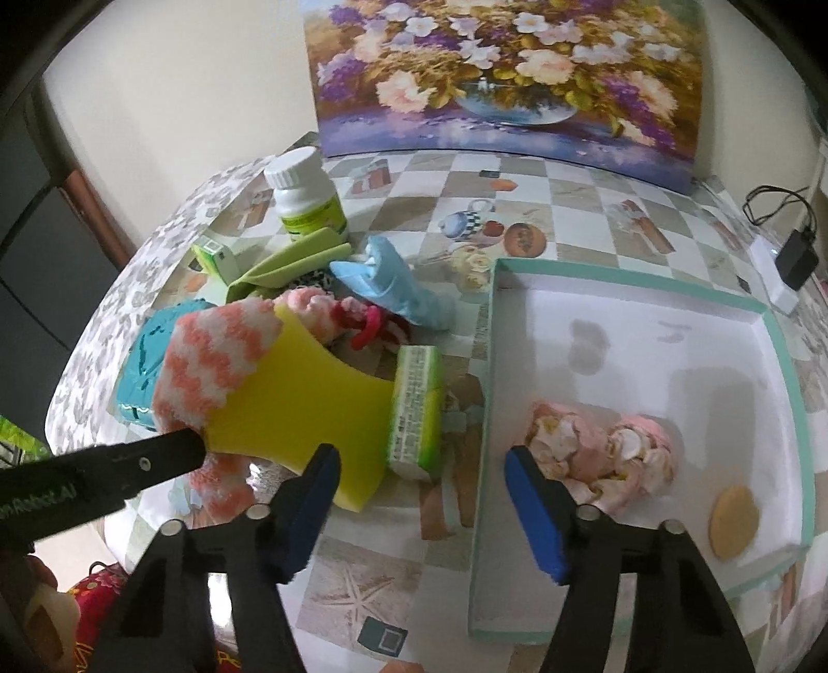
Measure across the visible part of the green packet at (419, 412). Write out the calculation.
Physical size ≈ 2.3 cm
Endpoints: (391, 412), (440, 413)
Size in pixels = sqrt((440 - 391)^2 + (413 - 412)^2) = 49 px
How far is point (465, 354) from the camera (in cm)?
21.3
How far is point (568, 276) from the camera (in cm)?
21.0
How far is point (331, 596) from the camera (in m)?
0.14
